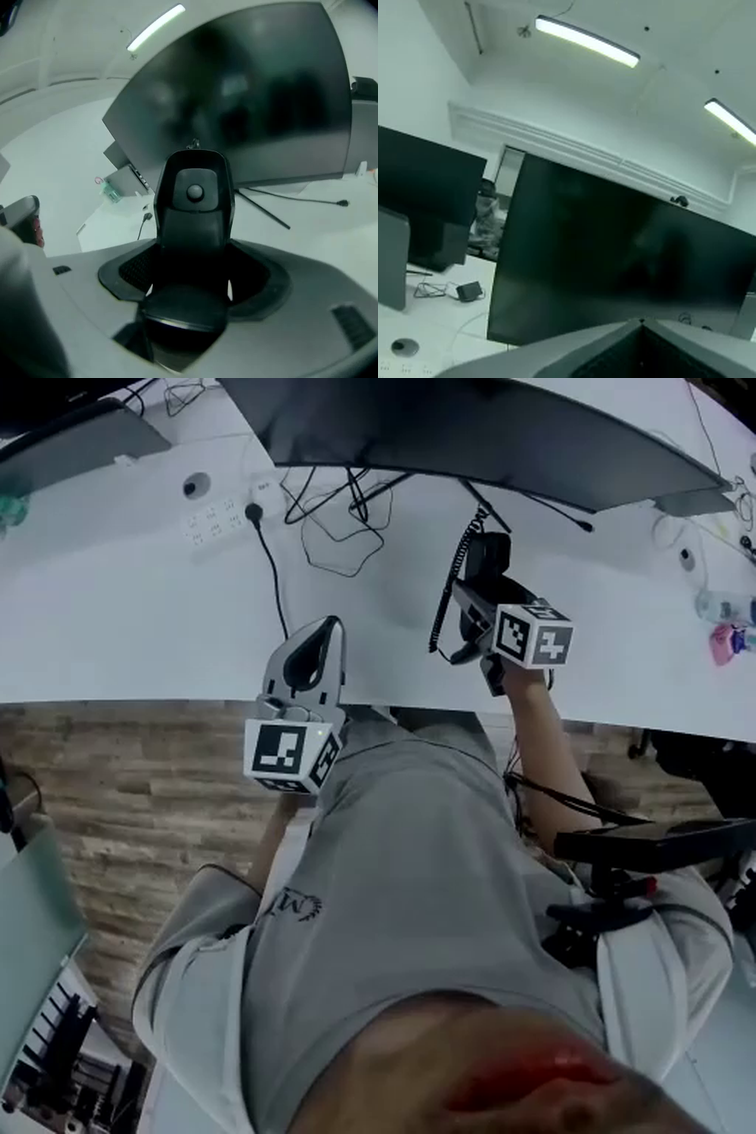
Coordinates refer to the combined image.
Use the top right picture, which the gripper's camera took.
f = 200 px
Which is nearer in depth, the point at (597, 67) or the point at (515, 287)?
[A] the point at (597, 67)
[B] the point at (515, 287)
B
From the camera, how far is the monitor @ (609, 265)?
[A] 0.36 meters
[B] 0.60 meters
A
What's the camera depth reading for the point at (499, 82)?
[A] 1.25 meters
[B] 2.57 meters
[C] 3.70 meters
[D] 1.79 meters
C
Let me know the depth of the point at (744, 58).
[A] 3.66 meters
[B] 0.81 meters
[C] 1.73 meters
C
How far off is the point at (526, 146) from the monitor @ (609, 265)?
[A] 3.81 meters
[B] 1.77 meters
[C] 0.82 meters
A
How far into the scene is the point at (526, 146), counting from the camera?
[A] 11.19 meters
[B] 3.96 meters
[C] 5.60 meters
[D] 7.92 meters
B
